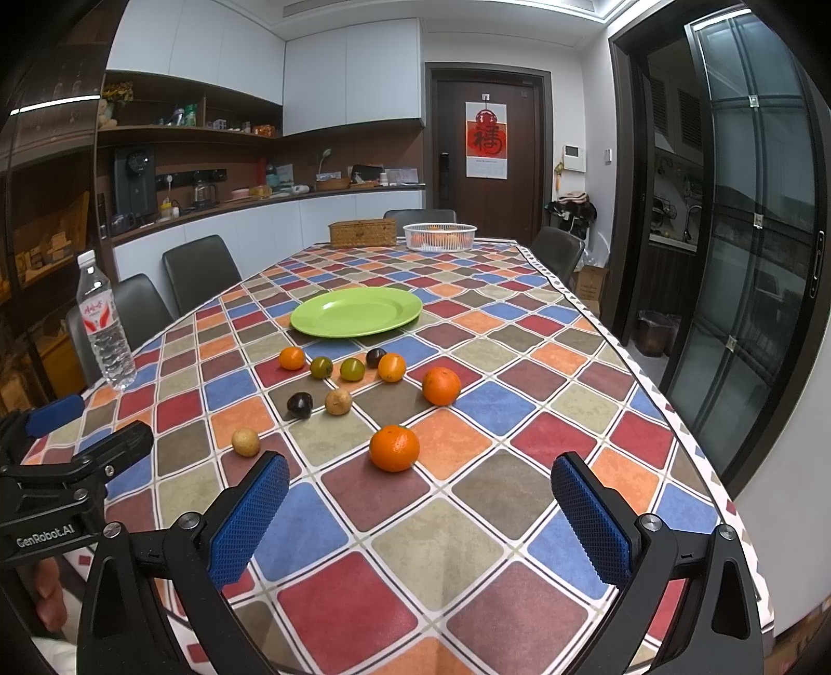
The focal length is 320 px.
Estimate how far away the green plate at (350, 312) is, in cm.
52.8
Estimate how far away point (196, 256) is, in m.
1.035
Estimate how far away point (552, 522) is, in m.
0.197
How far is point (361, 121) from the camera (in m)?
1.689
